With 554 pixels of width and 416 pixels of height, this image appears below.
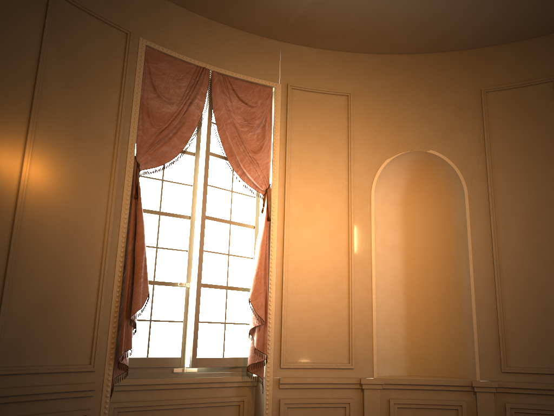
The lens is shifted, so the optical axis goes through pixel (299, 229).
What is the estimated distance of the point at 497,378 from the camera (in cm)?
434

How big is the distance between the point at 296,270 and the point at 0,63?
2.82 m

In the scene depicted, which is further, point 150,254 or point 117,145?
point 150,254

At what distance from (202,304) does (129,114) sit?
5.69 ft

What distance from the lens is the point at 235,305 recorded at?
14.7 feet

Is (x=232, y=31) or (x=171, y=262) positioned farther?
(x=232, y=31)

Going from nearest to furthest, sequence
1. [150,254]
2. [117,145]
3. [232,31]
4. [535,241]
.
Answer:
1. [117,145]
2. [150,254]
3. [535,241]
4. [232,31]

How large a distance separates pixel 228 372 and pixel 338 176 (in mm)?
2165

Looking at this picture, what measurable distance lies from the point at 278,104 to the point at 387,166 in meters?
1.28

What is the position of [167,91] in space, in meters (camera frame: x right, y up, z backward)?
(-1.17, 1.24, -4.29)

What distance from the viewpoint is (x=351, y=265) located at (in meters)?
4.65

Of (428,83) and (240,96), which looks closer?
(240,96)

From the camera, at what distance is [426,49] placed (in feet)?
16.8

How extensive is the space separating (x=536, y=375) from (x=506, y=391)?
298 millimetres

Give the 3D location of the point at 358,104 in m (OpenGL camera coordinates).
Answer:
(0.63, 1.33, -5.07)

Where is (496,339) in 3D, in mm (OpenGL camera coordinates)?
(1813, -1008, -4412)

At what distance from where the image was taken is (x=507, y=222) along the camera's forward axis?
4606 millimetres

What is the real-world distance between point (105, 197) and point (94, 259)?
489 mm

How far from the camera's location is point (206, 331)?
4.23 meters

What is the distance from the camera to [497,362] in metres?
4.37

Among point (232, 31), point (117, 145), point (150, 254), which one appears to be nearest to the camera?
point (117, 145)

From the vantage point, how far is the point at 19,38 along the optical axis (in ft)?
11.1

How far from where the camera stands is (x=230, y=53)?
4745mm
